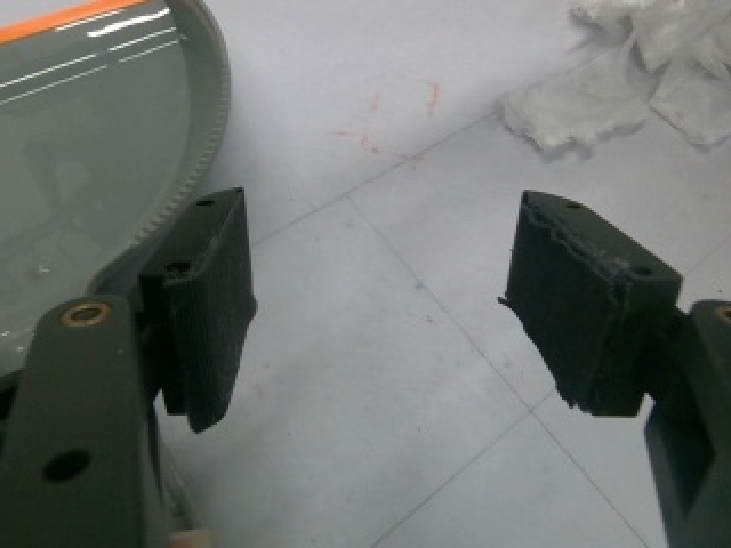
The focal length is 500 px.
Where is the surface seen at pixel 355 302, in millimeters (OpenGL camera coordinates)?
(-3, -9, -159)

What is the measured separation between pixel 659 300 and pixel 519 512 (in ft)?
0.272

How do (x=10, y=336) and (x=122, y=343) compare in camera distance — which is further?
(x=10, y=336)

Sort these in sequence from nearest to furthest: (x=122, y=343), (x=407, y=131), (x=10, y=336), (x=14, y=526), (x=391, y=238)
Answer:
(x=14, y=526) → (x=122, y=343) → (x=10, y=336) → (x=391, y=238) → (x=407, y=131)

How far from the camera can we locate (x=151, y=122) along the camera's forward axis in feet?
0.605

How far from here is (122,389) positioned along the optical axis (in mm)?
62

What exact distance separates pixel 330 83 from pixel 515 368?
0.437ft

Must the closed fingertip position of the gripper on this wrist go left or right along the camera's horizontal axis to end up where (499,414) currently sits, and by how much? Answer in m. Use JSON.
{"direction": "right", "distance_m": 0.037}

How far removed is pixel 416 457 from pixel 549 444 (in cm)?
3.9

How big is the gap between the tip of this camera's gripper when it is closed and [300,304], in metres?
0.056

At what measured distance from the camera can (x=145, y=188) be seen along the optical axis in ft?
0.558

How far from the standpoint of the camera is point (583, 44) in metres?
0.227

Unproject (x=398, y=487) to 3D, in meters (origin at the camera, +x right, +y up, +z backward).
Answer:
(0.009, -0.058, -0.134)

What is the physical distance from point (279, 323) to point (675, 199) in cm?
15.4

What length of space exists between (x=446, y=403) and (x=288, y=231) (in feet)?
0.249

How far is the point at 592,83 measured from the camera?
0.214m

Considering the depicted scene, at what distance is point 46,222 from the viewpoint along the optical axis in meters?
0.162

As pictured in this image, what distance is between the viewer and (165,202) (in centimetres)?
15.8

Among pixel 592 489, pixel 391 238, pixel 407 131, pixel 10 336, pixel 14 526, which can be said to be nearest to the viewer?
pixel 14 526

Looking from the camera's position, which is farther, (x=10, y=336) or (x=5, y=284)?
(x=5, y=284)

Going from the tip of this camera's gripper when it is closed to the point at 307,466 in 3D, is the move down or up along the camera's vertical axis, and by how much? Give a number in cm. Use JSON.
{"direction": "down", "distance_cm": 5.7}

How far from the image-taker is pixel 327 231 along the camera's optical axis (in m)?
0.170

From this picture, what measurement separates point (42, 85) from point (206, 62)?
0.223 ft

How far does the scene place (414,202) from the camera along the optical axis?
7.05 inches

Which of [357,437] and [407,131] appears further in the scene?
[407,131]

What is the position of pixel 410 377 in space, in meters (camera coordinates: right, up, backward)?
(0.013, -0.031, -0.149)

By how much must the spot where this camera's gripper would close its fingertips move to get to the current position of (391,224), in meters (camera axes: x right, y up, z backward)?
(0.007, 0.013, -0.066)
